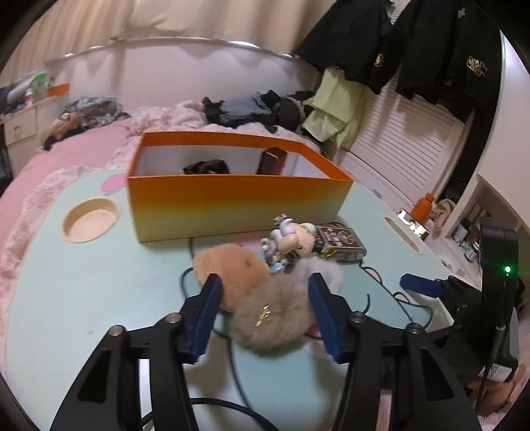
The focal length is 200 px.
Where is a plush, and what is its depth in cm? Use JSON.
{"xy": [241, 271], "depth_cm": 11.5}
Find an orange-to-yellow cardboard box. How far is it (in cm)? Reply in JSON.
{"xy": [172, 204], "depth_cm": 14.0}
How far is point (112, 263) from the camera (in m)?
0.127
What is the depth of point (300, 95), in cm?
108.9
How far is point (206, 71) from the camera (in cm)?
91.3
